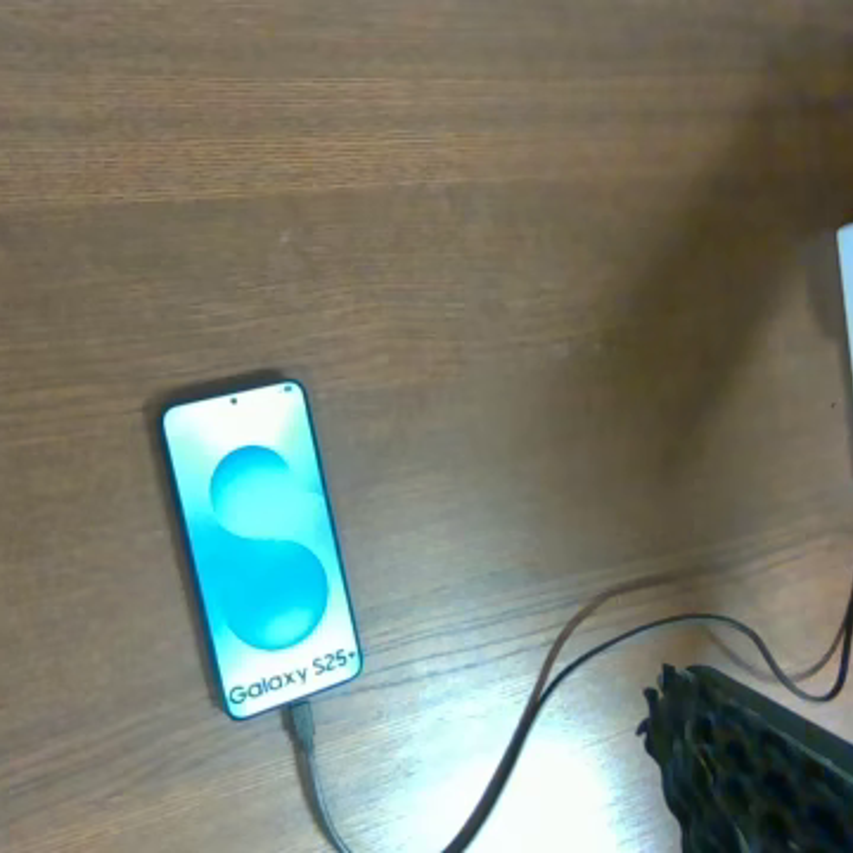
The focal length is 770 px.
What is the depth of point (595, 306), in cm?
47.4
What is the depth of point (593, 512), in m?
0.47
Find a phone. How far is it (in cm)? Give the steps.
Location: (242, 441)
Edges: (229, 394), (295, 697)
Apparent size = sqrt((295 - 229)^2 + (697 - 394)^2) = 310 px
Real size ≈ 15.4 cm
Distance = focal length * real size / apparent size = 770 * 15.4 / 310 = 38.3 cm
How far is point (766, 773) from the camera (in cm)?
7.7
